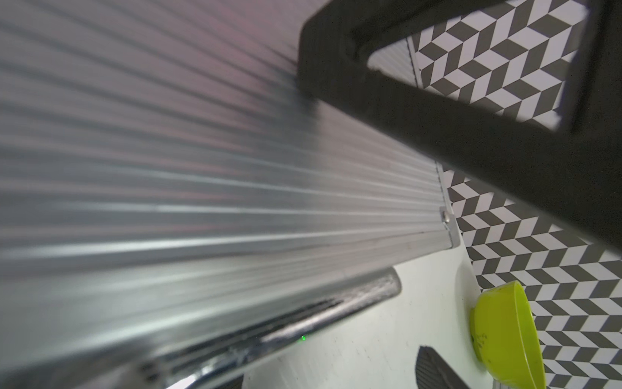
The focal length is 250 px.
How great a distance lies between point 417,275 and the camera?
0.799 ft

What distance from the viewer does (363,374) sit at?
151 millimetres

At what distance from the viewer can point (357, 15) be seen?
0.210 ft

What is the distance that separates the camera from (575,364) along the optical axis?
1.398 ft

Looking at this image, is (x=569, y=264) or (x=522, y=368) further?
(x=569, y=264)

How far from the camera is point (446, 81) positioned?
0.412 metres

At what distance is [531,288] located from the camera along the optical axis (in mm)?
412

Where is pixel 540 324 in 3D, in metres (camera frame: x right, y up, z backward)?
(0.383, -0.204, -0.426)

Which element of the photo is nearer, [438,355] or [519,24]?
[438,355]

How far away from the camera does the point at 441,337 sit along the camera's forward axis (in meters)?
0.246

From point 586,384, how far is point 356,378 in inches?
22.06

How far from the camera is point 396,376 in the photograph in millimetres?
175

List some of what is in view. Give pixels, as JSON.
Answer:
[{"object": "chrome handle", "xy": [324, 309]}]

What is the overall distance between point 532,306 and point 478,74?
1.180 feet

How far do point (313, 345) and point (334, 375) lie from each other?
22 mm

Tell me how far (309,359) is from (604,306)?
1.675ft

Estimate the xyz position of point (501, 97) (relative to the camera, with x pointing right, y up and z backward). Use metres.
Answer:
(0.275, 0.131, -0.379)

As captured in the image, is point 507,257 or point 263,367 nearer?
point 263,367
